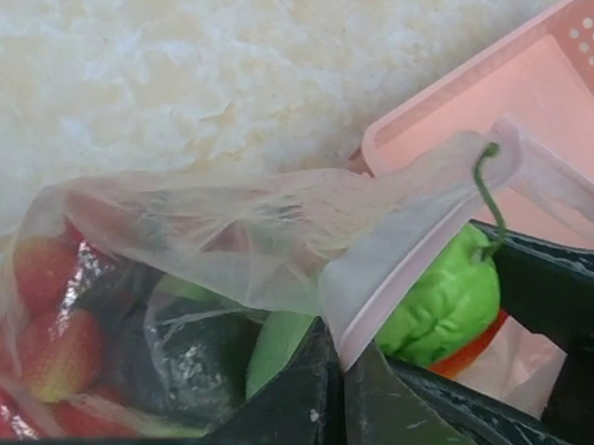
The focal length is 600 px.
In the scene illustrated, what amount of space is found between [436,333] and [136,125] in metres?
0.30

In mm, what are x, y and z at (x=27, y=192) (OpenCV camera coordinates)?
(-161, -18, 373)

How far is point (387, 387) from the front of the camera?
9.9 centimetres

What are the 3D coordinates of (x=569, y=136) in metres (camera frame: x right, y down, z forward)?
(0.237, -0.075, 0.509)

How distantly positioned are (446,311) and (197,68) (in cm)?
31.9

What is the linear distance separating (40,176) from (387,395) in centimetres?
33.3

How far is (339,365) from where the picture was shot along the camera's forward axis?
11.4 centimetres

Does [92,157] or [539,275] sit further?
[92,157]

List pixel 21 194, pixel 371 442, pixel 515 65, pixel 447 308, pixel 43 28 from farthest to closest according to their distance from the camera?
pixel 515 65 → pixel 43 28 → pixel 21 194 → pixel 447 308 → pixel 371 442

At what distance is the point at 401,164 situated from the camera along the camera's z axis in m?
0.45

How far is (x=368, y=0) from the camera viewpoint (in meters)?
0.48

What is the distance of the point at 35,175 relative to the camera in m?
0.38

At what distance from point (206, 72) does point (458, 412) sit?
1.097ft

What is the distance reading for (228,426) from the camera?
0.08m

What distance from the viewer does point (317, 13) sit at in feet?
1.52

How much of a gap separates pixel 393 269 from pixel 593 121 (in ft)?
1.54

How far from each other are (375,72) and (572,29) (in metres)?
0.19

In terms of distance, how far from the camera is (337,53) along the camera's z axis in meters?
0.46

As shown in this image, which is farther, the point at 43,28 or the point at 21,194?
the point at 43,28

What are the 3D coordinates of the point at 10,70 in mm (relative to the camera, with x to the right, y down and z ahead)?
(-176, -93, 388)

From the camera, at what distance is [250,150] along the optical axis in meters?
0.42

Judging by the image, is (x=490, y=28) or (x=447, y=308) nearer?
(x=447, y=308)

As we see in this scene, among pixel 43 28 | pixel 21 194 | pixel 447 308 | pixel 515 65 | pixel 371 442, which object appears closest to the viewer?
pixel 371 442
